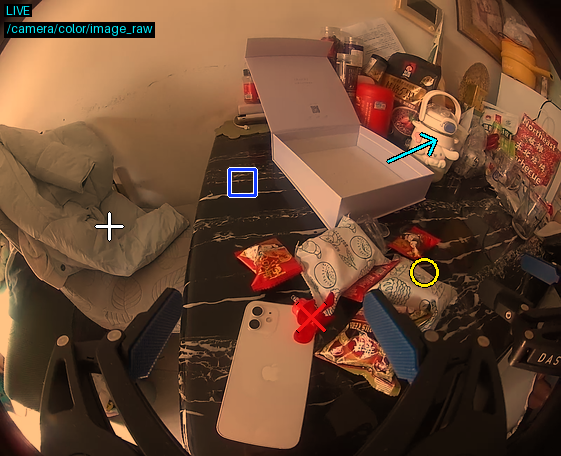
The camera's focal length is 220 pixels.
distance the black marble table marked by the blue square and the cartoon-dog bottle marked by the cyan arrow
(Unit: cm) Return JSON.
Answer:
{"result_cm": 38.0}
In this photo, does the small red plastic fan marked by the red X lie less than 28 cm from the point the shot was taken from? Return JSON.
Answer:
{"result": true}
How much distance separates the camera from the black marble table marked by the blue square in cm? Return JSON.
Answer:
{"result_cm": 37.4}
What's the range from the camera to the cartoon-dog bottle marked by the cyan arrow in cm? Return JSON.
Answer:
{"result_cm": 30.2}
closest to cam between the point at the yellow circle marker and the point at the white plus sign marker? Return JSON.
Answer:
{"result": "point at the yellow circle marker"}
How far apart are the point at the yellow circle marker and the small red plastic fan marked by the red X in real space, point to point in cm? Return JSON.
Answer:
{"result_cm": 12.6}
